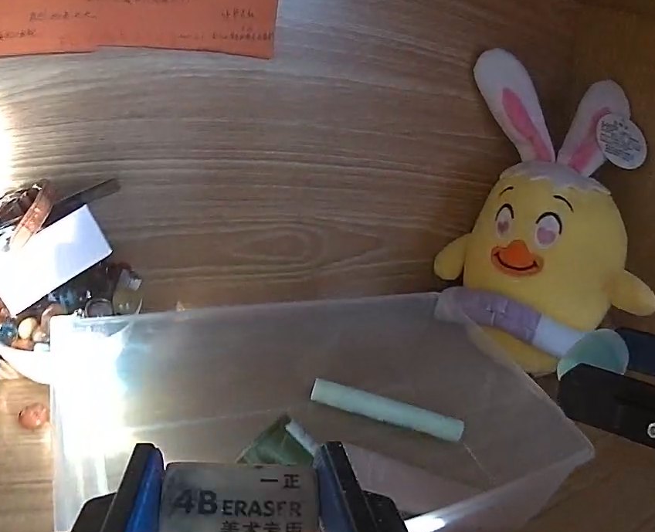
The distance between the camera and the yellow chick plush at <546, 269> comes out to 34.4 cm.
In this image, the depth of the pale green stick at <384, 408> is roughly 30.1 cm.
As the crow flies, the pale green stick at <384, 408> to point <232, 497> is 21.2 cm.
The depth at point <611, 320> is 37.4 cm.
